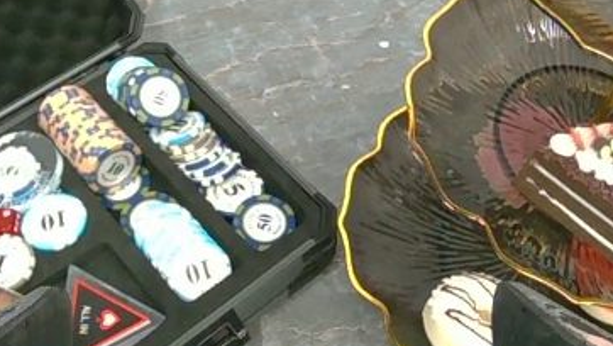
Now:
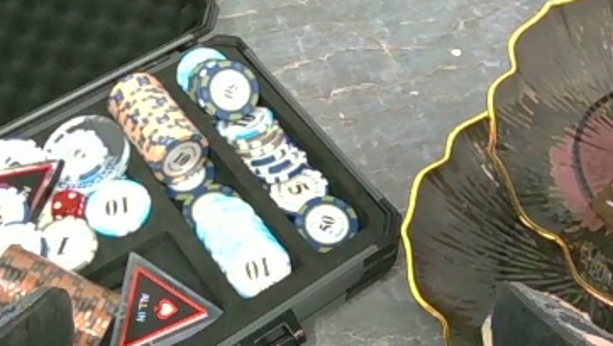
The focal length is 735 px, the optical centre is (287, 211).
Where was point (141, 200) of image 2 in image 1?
[77, 213]
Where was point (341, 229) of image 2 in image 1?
[278, 226]
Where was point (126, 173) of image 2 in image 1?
[60, 187]
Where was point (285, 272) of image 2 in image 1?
[225, 272]
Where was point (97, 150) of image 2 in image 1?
[29, 165]
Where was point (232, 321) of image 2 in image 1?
[175, 325]
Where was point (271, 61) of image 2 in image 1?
[203, 65]
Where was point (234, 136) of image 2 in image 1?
[167, 142]
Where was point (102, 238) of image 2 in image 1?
[39, 253]
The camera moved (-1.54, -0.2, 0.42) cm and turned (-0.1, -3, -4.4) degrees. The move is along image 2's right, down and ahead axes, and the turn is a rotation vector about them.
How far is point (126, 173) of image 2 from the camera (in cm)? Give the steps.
Match in image 1: (60, 187)
Lens distortion: small
With the camera's turn undone = (60, 187) rotated by (0.1, 3, 4.4) degrees = (104, 170)
Disparity in x = 104 - 126 = -22 px
Pixels from centre = 104 - 287 = -183 px
Depth = (focal length * move right - pixels from centre * move ahead) / disparity = (735 * (-1.54) - (-183) * 0.42) / (-22) = (-1131.9 - (-76.86)) / (-22) = -1055.04 / (-22) = 48.0 cm
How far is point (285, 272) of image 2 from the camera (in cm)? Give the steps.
Match in image 1: (225, 272)
Lens distortion: small
With the camera's turn undone = (225, 272) rotated by (0.1, 3, 4.4) degrees = (259, 267)
Disparity in x = 259 - 285 = -26 px
Pixels from centre = 259 - 287 = -28 px
Depth = (focal length * move right - pixels from centre * move ahead) / disparity = (735 * (-1.54) - (-28) * 0.42) / (-26) = (-1131.9 - (-11.76)) / (-26) = -1120.14 / (-26) = 43.1 cm
